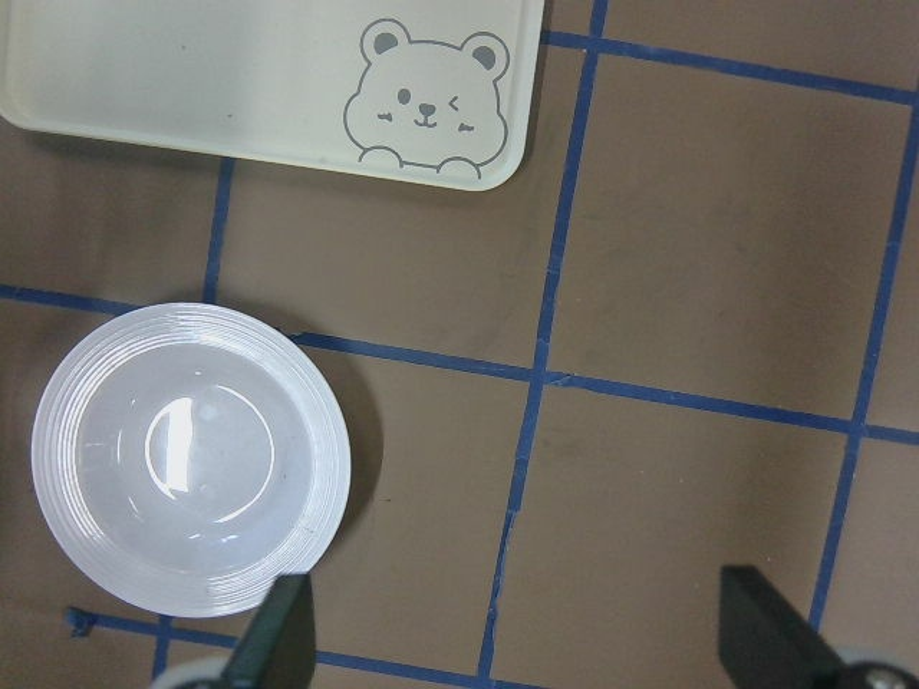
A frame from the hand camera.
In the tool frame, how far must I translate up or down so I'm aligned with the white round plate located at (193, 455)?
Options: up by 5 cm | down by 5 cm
down by 5 cm
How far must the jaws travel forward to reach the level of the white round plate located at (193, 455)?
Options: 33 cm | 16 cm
33 cm
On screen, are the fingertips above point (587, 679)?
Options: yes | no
yes
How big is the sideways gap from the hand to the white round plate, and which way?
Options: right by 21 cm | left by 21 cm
left by 21 cm
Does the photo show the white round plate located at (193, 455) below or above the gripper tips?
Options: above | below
above
